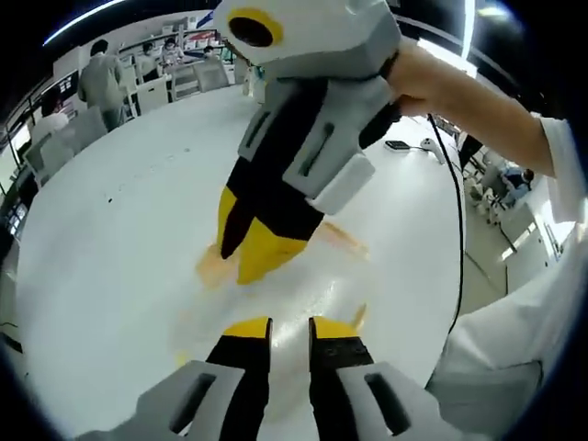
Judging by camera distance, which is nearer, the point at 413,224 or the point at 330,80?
the point at 330,80

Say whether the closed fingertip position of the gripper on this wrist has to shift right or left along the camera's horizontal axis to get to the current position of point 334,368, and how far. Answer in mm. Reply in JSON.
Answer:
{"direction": "right", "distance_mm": 19}

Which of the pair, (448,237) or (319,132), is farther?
(448,237)

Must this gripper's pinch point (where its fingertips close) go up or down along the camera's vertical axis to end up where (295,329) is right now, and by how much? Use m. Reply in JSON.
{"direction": "down", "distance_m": 0.060}

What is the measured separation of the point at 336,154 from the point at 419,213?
1.126 ft

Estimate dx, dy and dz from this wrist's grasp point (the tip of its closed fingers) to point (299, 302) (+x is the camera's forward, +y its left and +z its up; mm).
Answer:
(84, -11, -36)

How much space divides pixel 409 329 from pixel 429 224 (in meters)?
0.22

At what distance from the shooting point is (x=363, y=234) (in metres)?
0.28

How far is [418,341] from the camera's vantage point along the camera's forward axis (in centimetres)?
17.9

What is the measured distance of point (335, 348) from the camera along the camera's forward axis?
0.07 metres

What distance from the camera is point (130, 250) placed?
21.5 centimetres

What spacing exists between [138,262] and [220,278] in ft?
0.43

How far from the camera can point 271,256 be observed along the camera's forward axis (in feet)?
0.35

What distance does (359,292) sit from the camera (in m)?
0.22

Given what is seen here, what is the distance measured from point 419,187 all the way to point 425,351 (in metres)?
0.36

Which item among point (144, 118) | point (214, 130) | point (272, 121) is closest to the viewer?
point (272, 121)

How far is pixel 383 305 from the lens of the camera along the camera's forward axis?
21.1 centimetres

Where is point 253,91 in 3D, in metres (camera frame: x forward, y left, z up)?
(0.618, 0.153, 0.530)

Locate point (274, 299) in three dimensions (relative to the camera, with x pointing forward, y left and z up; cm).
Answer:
(20.8, 2.0, -8.1)

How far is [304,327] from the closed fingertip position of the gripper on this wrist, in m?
0.09

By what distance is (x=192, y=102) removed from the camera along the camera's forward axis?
2.095ft

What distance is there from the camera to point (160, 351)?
14.6cm

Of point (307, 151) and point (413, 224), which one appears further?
point (413, 224)

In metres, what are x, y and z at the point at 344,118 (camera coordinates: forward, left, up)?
(0.074, -0.023, 0.048)

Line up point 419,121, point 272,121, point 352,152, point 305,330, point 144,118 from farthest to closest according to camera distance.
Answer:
point 419,121 > point 144,118 > point 305,330 > point 272,121 > point 352,152

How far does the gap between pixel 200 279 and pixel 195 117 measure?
0.57m

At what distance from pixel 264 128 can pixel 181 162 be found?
333 mm
